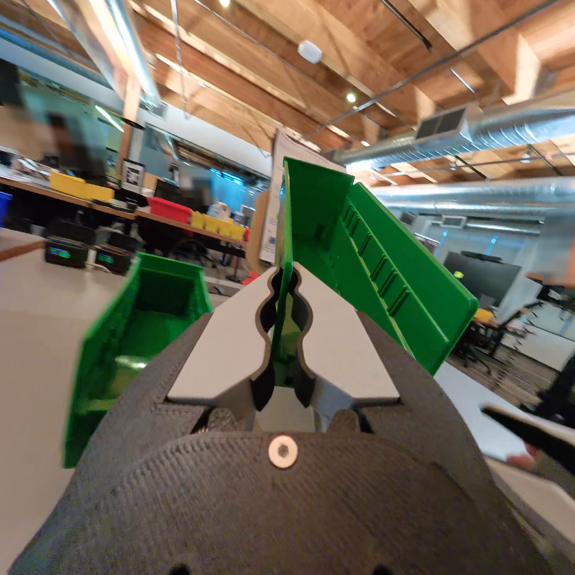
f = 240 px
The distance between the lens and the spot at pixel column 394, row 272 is 195 mm.
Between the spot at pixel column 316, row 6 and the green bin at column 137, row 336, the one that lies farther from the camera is the spot at pixel column 316, row 6.
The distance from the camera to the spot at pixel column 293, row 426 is 331 mm.
